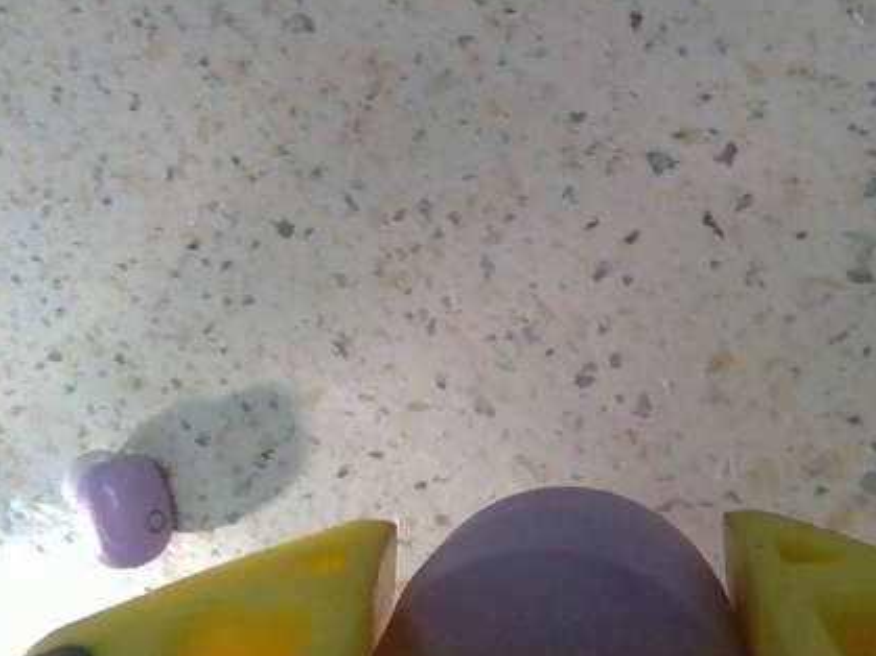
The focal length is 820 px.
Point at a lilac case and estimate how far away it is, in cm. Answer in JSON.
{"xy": [557, 631], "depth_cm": 7.6}
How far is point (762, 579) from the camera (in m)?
0.073
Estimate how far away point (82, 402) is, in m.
0.173
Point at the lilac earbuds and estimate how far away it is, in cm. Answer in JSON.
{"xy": [122, 504], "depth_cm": 15.3}
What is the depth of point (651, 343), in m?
0.121
